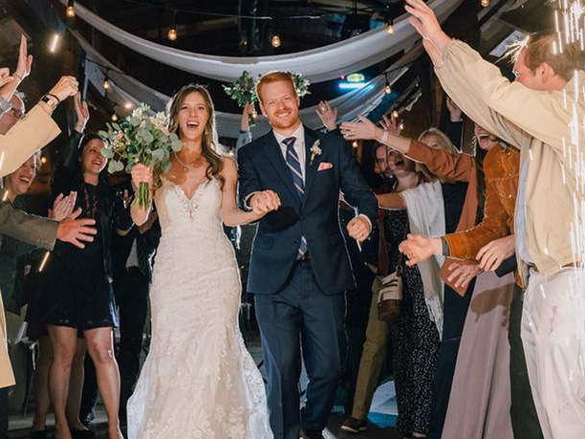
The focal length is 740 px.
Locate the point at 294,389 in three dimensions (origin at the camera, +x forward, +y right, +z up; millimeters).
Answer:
(3511, 10, -807)

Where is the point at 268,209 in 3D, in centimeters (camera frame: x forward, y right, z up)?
(316, -11, 4)

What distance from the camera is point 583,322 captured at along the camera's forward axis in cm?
221

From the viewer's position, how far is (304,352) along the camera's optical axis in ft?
12.1

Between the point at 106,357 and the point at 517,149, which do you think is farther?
the point at 106,357

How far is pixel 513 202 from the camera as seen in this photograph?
9.66ft

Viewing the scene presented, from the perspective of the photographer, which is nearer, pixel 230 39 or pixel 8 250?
pixel 8 250

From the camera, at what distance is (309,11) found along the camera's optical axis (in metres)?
12.6

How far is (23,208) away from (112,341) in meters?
0.94

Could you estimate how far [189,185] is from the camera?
3.53 metres

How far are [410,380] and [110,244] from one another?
77.8 inches

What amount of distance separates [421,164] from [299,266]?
112cm

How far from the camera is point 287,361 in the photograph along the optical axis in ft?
11.5

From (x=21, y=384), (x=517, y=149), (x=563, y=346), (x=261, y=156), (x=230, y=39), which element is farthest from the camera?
(x=230, y=39)

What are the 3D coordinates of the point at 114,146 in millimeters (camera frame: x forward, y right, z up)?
(3422, -835, 340)

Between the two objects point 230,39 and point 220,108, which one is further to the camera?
point 230,39

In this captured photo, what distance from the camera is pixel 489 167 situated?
123 inches

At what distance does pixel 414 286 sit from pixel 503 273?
1064 mm

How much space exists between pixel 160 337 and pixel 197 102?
1.14m

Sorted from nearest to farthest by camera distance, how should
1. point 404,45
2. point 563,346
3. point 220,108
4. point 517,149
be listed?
point 563,346 → point 517,149 → point 404,45 → point 220,108

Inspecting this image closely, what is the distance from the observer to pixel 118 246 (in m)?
4.59

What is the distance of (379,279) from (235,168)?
5.11ft

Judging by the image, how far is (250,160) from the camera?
369 centimetres
